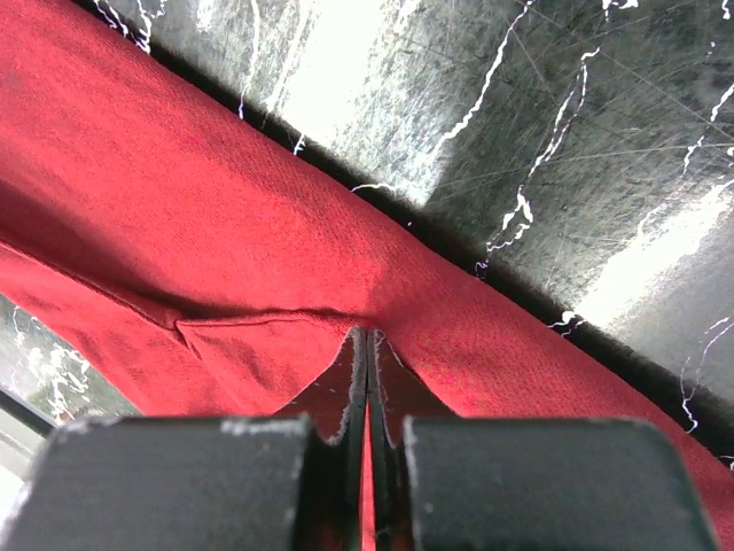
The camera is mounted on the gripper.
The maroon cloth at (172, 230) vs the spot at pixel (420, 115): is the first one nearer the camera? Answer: Nope.
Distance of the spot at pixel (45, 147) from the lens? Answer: 18.8 cm.
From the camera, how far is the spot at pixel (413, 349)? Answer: 15.7 cm.
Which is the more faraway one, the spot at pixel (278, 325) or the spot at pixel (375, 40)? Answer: The spot at pixel (278, 325).
